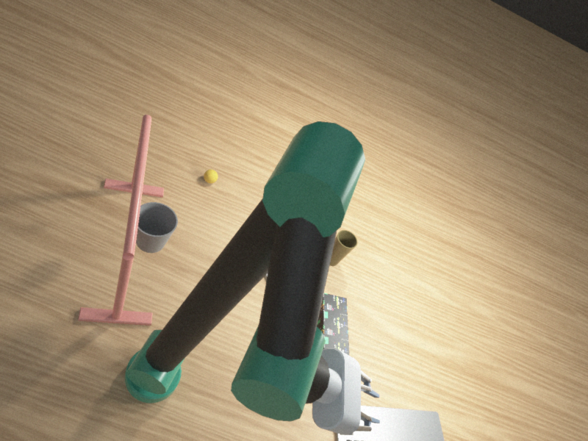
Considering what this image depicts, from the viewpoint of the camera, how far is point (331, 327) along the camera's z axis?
122.6 centimetres

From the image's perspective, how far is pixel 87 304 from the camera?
109.9 centimetres

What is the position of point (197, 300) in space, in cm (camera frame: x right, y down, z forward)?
(-14.8, 12.3, 72.3)

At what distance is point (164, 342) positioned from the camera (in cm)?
85.5

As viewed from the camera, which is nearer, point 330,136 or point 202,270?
point 330,136

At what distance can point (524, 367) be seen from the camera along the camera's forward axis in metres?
1.481

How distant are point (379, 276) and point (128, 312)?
2.494 ft

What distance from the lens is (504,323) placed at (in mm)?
1566

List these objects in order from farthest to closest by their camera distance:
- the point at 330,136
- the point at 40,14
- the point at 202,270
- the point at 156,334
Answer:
the point at 40,14 > the point at 202,270 > the point at 156,334 > the point at 330,136

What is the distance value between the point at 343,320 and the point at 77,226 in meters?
0.733

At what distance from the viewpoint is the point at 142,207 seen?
100.2cm

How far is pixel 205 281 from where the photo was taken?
69.5 centimetres

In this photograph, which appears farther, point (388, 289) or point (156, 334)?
point (388, 289)

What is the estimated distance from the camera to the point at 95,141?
4.579 ft

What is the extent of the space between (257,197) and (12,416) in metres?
0.855

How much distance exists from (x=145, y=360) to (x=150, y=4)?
1.545 metres

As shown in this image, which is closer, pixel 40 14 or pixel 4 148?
pixel 4 148

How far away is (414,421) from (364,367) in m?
0.181

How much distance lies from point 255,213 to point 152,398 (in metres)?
0.629

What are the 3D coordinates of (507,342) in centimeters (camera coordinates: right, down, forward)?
(68.7, 39.4, 151.7)

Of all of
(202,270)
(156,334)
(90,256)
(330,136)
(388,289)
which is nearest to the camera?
(330,136)

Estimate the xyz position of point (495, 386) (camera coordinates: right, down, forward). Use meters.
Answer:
(0.596, 0.490, 1.394)

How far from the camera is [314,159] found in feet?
1.558
